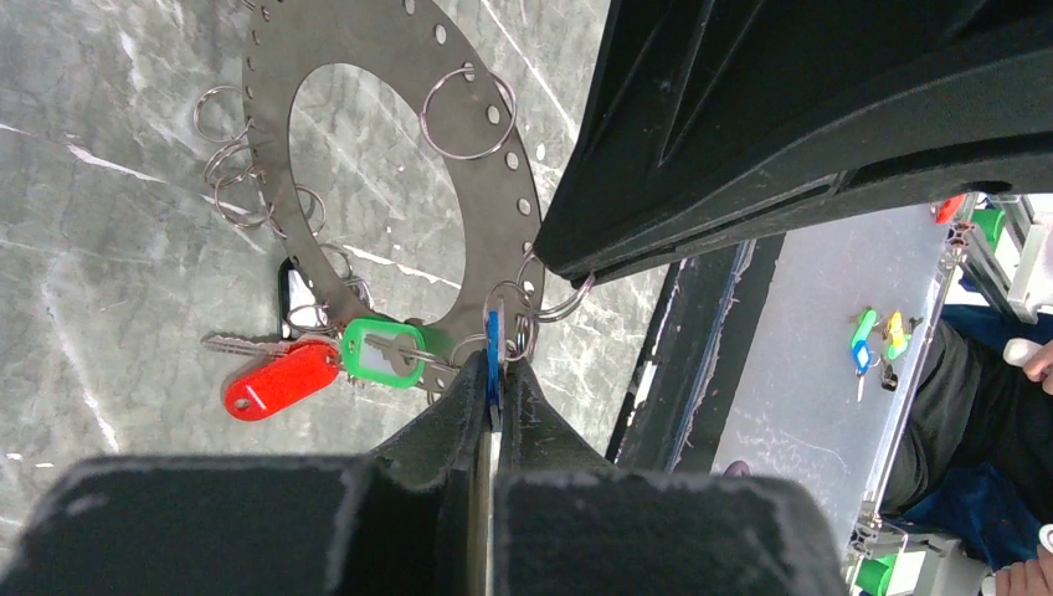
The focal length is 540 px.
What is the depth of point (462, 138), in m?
0.13
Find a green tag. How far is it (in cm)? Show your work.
Pixel: (370, 334)
Edge pixels: (377, 381), (390, 320)
Size in pixels = sqrt((390 - 377)^2 + (381 - 320)^2) = 62 px
Physical size ≈ 2.0 cm
Distance from the camera = focal length * physical size / size in pixels = 540 * 2.0 / 62 = 17.4 cm
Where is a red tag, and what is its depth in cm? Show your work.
Pixel: (301, 373)
Edge pixels: (272, 363), (293, 402)
Size in pixels = sqrt((293 - 272)^2 + (402 - 363)^2) = 44 px
Physical size ≈ 1.9 cm
Distance from the camera = focal length * physical size / size in pixels = 540 * 1.9 / 44 = 23.3 cm
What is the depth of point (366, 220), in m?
0.24
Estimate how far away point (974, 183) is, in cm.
8.5
